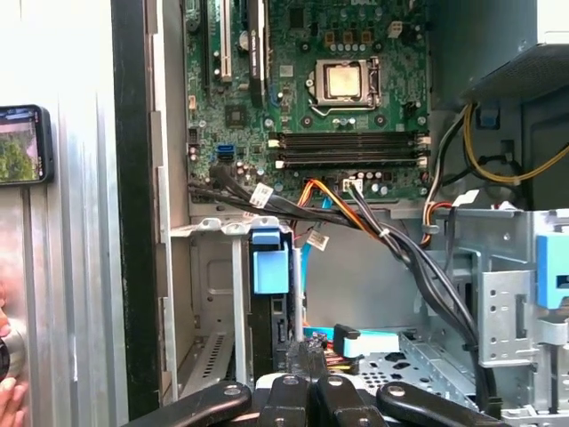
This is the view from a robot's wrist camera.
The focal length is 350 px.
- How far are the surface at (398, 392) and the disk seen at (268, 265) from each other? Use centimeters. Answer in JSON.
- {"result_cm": 12.2}
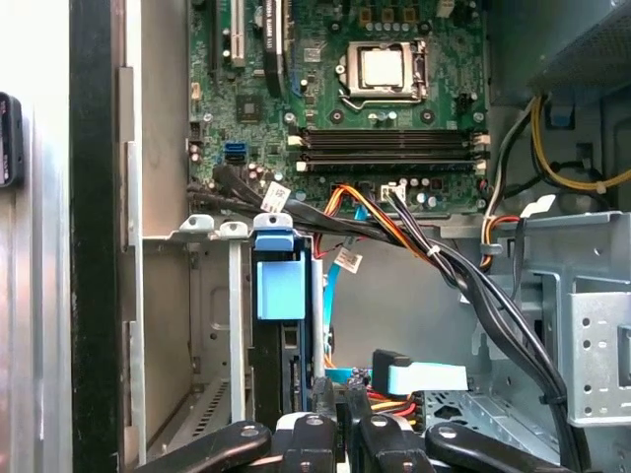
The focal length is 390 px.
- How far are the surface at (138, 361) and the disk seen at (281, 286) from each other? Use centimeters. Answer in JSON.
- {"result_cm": 6.8}
